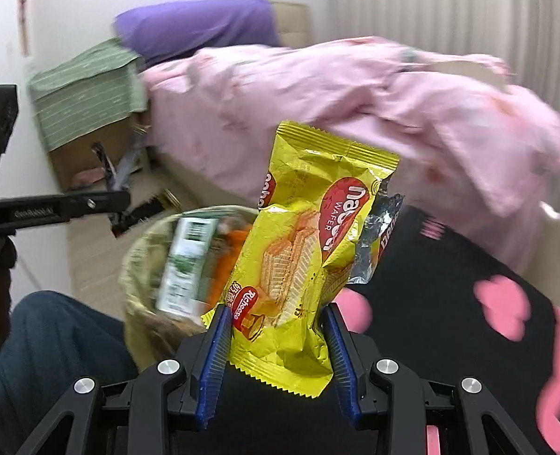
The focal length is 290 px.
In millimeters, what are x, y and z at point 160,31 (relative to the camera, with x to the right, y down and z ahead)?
(-741, -1249, 1401)

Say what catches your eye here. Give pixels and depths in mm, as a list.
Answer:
- yellow wafer packet [303, 254]: 126 mm

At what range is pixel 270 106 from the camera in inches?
20.21

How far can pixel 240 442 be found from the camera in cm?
16.0

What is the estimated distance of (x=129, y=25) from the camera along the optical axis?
51.12 inches

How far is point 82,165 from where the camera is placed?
157.3 cm

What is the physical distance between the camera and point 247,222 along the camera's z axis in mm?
404

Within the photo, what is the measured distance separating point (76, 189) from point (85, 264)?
866mm

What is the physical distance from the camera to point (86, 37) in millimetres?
1230

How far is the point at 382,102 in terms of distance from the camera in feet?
1.475

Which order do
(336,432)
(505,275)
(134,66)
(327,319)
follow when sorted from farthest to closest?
1. (134,66)
2. (505,275)
3. (336,432)
4. (327,319)

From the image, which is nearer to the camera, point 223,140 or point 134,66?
point 223,140

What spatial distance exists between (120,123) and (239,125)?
143.1 centimetres

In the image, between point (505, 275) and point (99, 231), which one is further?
point (99, 231)

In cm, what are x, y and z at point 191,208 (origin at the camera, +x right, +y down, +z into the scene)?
(-41.1, -8.9, 129.8)

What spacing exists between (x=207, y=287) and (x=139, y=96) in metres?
1.332

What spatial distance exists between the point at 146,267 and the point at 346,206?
30.9 centimetres

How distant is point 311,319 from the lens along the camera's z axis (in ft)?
0.343
